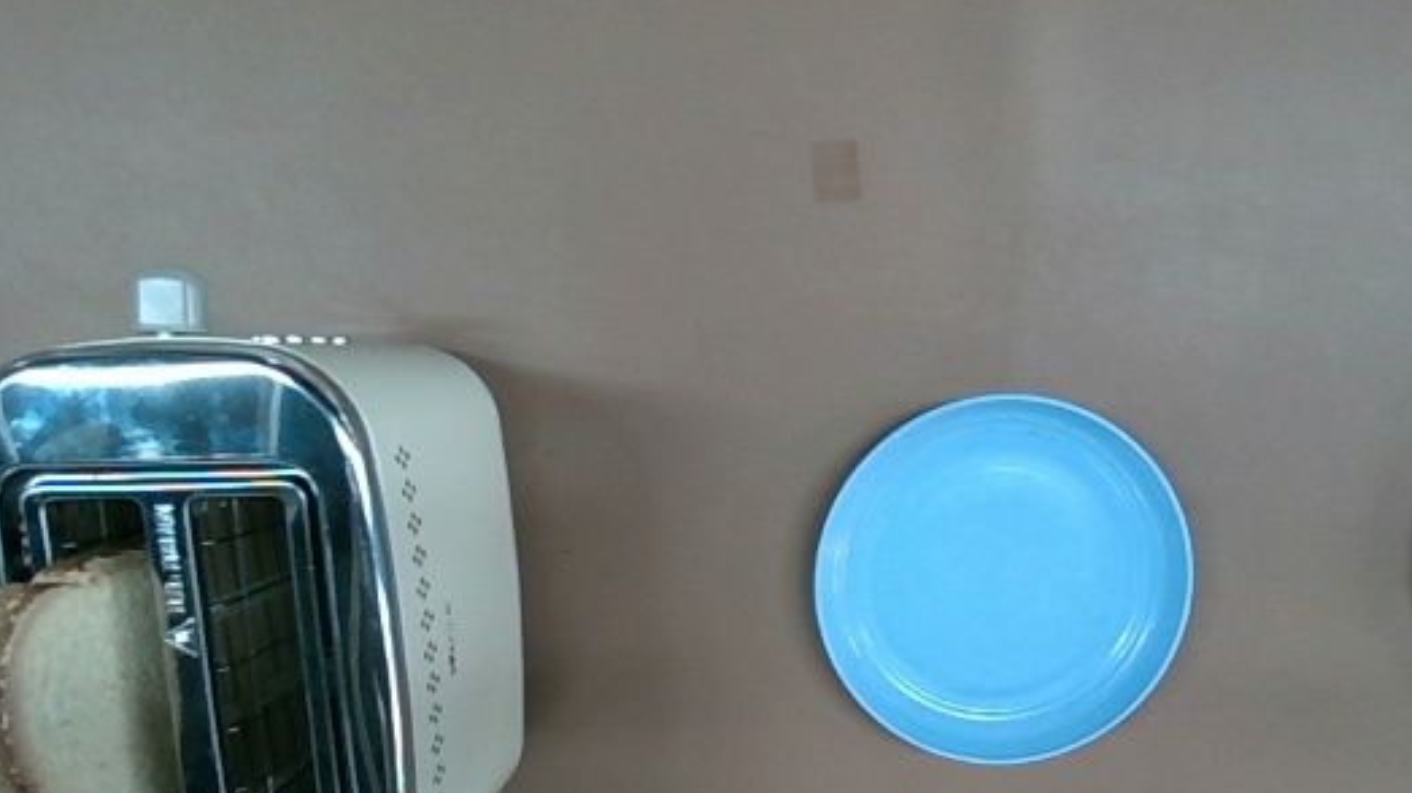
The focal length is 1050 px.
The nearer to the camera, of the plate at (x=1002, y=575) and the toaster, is the toaster.
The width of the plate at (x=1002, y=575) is 19.7 centimeters.
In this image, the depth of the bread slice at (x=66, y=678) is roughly 36.4 centimeters.
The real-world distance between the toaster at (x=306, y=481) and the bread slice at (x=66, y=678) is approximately 10.7 centimeters.
